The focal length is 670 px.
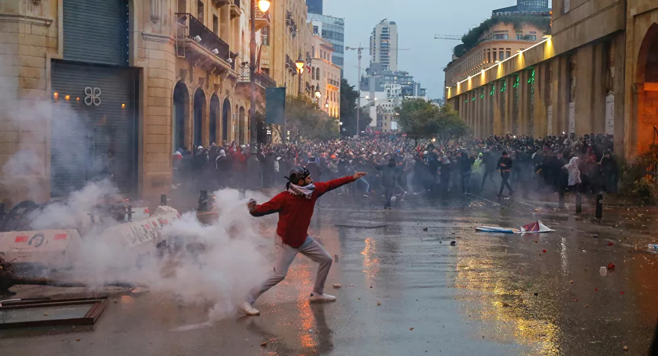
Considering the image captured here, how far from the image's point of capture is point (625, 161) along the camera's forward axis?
23641 millimetres

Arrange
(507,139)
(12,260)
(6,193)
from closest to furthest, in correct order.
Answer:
(12,260)
(6,193)
(507,139)

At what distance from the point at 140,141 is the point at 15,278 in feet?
46.9

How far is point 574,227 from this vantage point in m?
15.2

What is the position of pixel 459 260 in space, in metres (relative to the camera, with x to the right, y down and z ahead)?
(2.07, 1.30, 10.63)

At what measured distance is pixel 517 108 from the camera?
53625 mm

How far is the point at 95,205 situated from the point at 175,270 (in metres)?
2.78

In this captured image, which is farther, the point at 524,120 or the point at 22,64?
the point at 524,120

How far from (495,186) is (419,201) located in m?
6.43

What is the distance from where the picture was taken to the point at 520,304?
762 cm

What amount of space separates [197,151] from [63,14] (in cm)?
768

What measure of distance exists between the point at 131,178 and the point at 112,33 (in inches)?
184

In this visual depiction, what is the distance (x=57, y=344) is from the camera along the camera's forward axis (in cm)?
610

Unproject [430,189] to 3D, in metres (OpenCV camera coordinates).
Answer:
(3.73, 0.41, 24.59)

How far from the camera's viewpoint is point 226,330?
6625 millimetres

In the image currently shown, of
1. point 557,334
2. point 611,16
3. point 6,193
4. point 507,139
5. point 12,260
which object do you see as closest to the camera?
point 557,334

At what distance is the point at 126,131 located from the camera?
21953 mm

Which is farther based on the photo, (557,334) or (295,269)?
(295,269)

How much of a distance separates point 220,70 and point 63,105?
1189 centimetres

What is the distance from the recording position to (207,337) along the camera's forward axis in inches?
249

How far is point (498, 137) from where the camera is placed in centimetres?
4553

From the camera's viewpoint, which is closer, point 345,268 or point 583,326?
point 583,326

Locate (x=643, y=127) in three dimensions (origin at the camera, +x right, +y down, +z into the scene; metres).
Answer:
(12.30, -1.98, 26.23)
